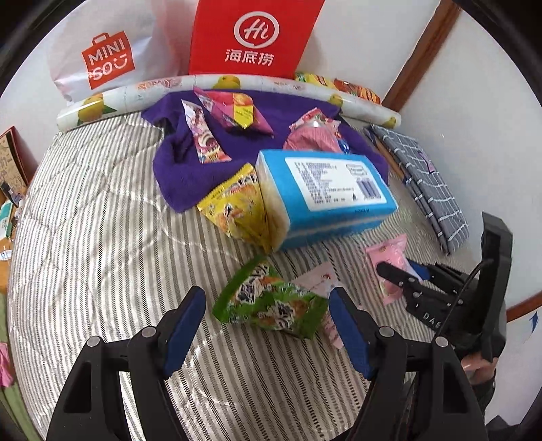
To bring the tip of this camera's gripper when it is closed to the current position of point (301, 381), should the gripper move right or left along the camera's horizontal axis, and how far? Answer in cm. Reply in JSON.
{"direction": "right", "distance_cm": 3.1}

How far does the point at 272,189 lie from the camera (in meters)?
0.181

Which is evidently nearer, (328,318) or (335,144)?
(328,318)

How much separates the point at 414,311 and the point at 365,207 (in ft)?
0.375

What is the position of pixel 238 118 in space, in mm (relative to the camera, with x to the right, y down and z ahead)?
(-35, -142, 223)

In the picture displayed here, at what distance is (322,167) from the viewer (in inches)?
7.97

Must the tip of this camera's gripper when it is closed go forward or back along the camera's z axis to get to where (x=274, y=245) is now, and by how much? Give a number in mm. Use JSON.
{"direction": "forward", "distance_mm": 67}

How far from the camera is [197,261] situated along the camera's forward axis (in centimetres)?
18.5

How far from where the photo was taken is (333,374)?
0.161 m

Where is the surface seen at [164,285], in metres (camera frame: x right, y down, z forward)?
(-0.091, 0.044, 0.164)

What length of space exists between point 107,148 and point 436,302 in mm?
441

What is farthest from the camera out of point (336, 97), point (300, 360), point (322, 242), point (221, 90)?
point (336, 97)

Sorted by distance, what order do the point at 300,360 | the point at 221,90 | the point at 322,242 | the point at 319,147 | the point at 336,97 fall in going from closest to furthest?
the point at 300,360
the point at 322,242
the point at 319,147
the point at 221,90
the point at 336,97

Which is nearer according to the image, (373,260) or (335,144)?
(373,260)

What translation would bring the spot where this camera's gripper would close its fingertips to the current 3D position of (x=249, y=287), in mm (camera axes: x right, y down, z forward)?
(-13, 3, 17)

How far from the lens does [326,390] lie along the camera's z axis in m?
0.152

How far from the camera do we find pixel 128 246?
171 millimetres

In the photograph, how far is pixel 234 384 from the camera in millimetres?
139

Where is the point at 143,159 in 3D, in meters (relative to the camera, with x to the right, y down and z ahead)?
(-0.162, -0.099, 0.225)

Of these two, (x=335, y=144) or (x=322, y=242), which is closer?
(x=322, y=242)

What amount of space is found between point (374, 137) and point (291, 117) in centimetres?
21.4

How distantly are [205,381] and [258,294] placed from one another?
3.52 inches

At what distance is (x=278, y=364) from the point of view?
0.514 feet

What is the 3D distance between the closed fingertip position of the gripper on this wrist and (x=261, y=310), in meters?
0.022

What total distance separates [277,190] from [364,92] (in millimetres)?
591

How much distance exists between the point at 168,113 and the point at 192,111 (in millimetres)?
35

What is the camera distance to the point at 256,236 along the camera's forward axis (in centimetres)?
17.8
